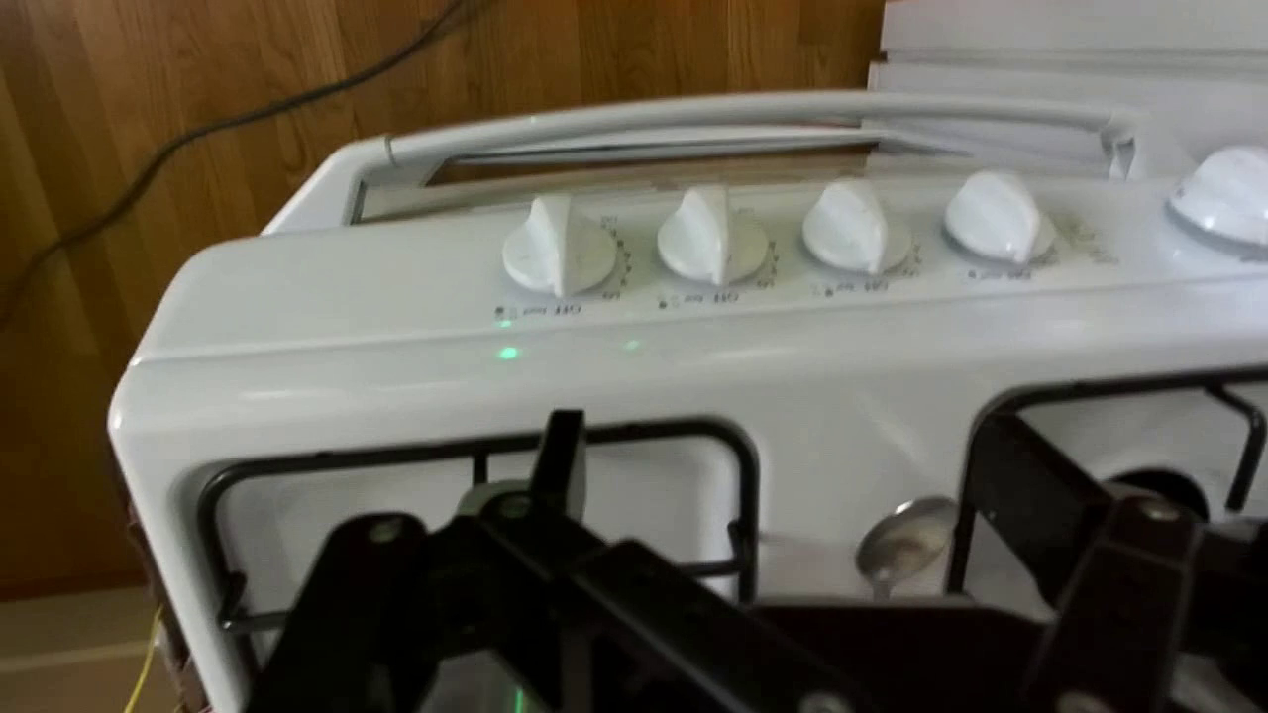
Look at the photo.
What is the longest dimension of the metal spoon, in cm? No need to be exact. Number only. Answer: 5
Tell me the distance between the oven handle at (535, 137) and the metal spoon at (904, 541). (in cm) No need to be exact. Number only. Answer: 29
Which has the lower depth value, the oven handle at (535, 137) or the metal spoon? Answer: metal spoon
